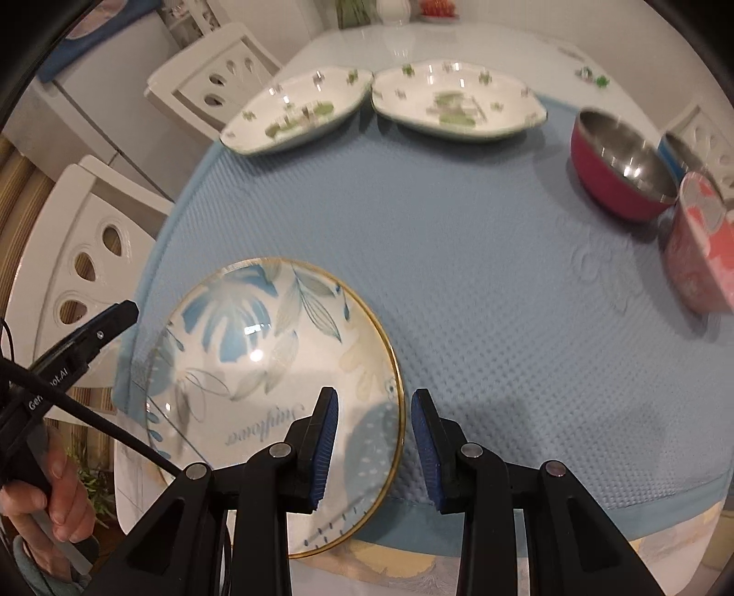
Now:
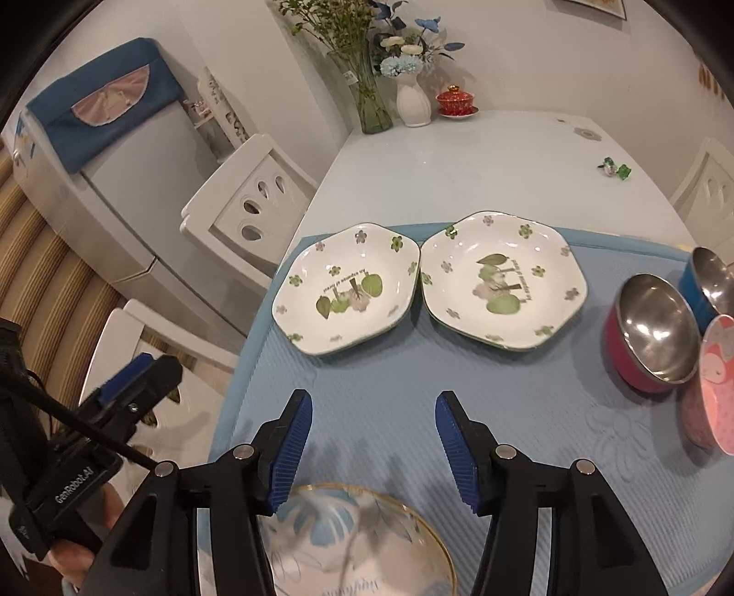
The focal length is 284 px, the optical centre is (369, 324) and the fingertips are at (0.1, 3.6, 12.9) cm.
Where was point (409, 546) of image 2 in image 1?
[338, 349]
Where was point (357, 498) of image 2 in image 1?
[276, 280]
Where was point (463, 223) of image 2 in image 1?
[421, 66]
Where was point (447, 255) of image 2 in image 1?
[401, 86]
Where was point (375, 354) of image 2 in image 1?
[318, 156]
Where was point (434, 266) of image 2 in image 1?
[387, 90]
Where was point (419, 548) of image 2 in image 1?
[352, 350]
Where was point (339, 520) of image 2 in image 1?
[253, 319]
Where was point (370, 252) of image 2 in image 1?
[326, 89]
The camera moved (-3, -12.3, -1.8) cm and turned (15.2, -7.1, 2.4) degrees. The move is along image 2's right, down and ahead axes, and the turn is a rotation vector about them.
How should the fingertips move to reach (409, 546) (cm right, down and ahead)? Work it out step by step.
Same point in image 1: (338, 349)
Lens distortion: too large to triangulate
Depth ≈ 17.8 cm
Right of the camera ≈ 3.3 cm
Down from the camera ≈ 18.2 cm
From the fingertips = (right, down, depth) - fingertips = (3.3, 18.2, 17.8) - (0.1, 3.6, 12.9) = (3.2, 14.6, 4.9) cm
If I closed now, would that point be between the fingertips? no
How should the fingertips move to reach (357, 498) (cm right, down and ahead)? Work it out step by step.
Same point in image 1: (276, 280)
Lens distortion: too large to triangulate
Depth ≈ 20.2 cm
Right of the camera ≈ -1.0 cm
Down from the camera ≈ 14.3 cm
From the fingertips = (right, down, depth) - fingertips = (-1.0, 14.3, 20.2) - (0.1, 3.6, 12.9) = (-1.1, 10.7, 7.3) cm
If I closed now, would that point be between the fingertips? no
